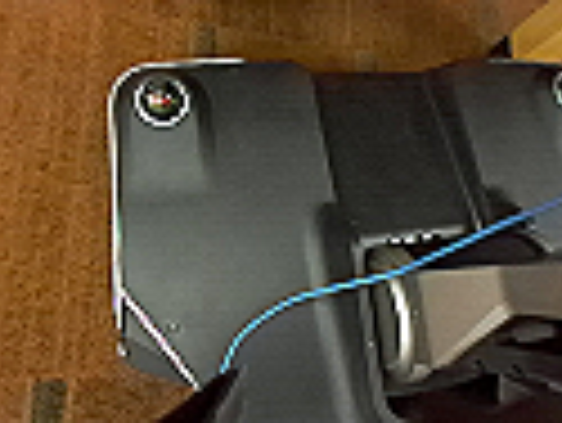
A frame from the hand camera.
The spot at pixel x=69, y=222: more than 60 inches from the lens or not? (Y/N)
N.

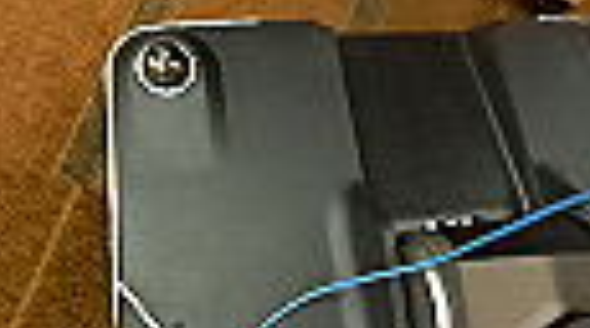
The spot at pixel x=279, y=325: more than 8 inches from the lens or not? (Y/N)
Y.

